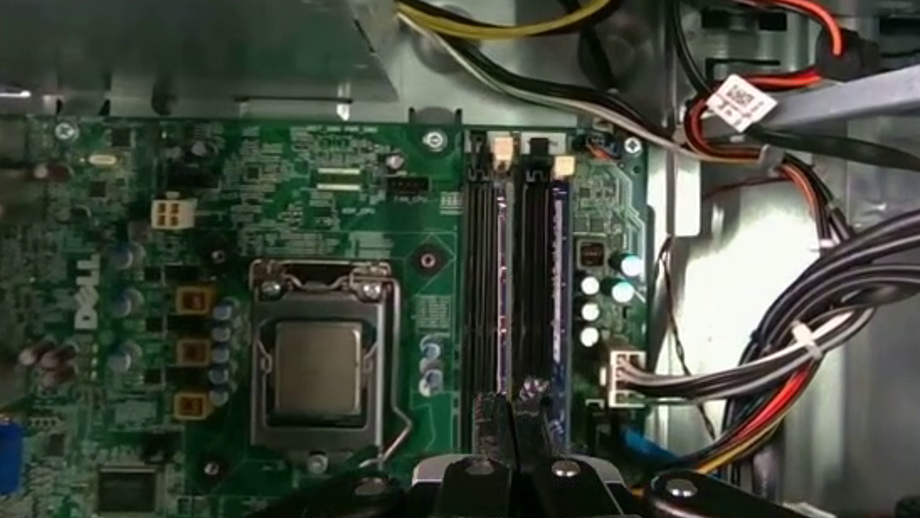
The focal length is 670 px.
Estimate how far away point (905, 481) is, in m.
0.264
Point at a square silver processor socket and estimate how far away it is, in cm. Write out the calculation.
Position in the image: (320, 354)
Edge pixels: (317, 322), (317, 417)
Span in the image = 417 - 322 = 95 px
Real span ≈ 3.4 cm
Distance = focal length · real span / span in the image = 670 · 3.4 / 95 = 24.0 cm
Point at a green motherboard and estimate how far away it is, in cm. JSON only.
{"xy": [229, 298], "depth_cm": 23.8}
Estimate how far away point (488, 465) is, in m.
0.105
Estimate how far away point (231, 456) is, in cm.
23.7
